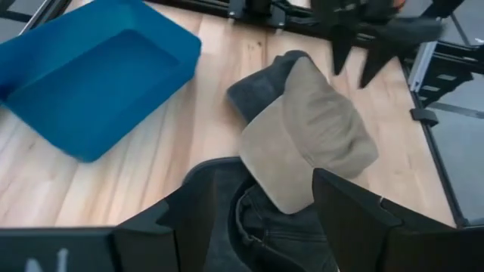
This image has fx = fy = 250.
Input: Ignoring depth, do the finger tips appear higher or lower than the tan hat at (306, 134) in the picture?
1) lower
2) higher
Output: 1
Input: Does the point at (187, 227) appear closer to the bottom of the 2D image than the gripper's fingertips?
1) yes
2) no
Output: 1
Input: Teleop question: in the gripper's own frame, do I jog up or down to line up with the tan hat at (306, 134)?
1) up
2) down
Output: 2
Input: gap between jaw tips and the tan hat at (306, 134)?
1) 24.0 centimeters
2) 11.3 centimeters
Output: 1
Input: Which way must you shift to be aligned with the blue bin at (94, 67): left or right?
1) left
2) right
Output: 1
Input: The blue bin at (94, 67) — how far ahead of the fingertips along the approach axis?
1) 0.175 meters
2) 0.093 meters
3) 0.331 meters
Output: 3
